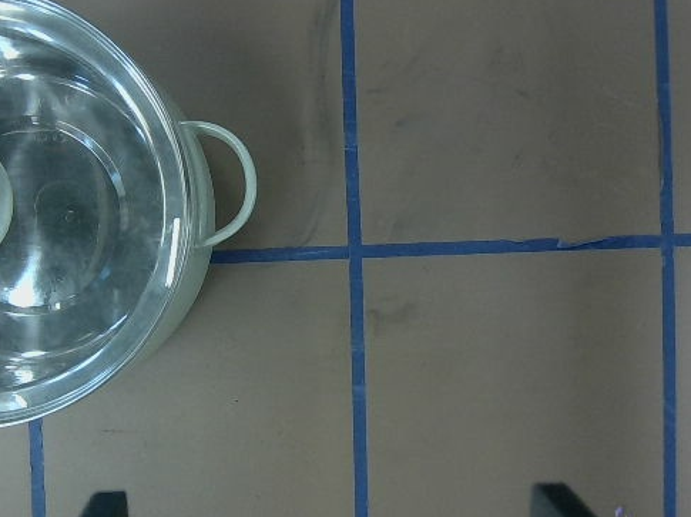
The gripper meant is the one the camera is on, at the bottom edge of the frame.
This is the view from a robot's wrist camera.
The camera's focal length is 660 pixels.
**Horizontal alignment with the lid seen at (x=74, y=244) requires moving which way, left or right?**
left

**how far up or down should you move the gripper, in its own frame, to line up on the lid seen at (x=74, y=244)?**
4.1 centimeters up

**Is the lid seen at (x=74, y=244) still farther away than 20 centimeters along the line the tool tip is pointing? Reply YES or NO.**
YES

